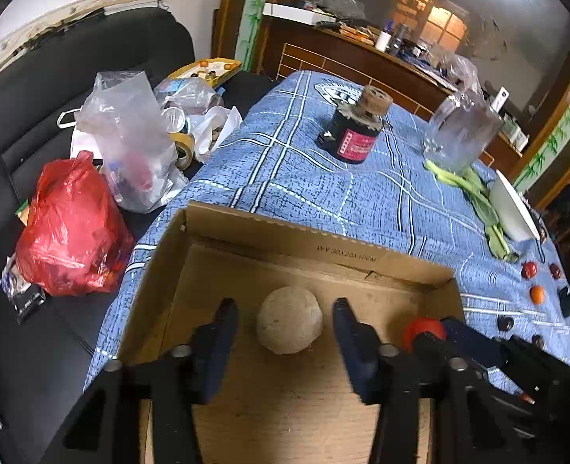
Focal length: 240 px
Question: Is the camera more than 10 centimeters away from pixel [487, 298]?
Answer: yes

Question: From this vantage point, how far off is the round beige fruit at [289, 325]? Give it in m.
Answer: 0.108 meters

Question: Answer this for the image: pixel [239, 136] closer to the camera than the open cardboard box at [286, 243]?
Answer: no

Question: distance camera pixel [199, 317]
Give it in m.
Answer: 0.127 meters

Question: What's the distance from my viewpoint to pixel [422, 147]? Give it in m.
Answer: 0.357 meters

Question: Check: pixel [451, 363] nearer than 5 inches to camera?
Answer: yes

